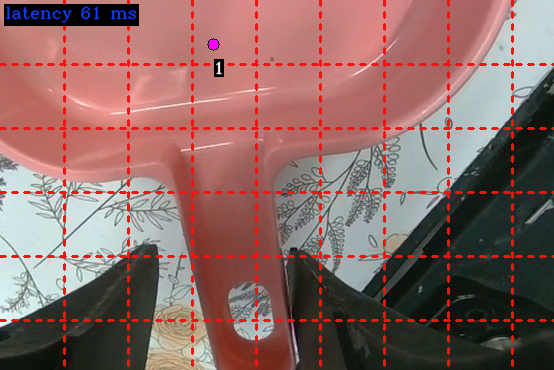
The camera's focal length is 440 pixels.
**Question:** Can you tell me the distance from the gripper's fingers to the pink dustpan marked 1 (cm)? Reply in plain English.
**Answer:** Approximately 6.8 centimetres.

